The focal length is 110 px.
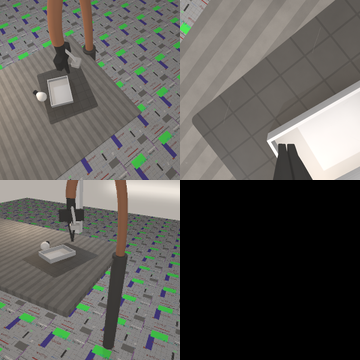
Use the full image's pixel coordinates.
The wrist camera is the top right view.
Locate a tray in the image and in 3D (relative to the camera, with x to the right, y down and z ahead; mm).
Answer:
(342, 135), at (115, 72, 177)

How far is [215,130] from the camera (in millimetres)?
190

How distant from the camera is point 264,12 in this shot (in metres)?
0.180

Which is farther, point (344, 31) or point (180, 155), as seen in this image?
point (180, 155)

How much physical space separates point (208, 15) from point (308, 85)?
202mm

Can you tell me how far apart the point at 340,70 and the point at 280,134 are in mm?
137

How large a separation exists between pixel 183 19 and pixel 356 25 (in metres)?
1.315

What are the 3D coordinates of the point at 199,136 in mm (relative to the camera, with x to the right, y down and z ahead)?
(-123, 81, 193)

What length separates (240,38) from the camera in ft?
0.601

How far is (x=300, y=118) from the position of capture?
165mm

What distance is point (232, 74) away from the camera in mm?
186

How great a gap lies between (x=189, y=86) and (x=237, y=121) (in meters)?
0.102

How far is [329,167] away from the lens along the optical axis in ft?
0.588

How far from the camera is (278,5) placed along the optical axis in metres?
0.178

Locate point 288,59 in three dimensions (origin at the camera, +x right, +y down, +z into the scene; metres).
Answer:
(0.029, -0.050, 0.180)

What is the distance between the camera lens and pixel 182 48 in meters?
0.189
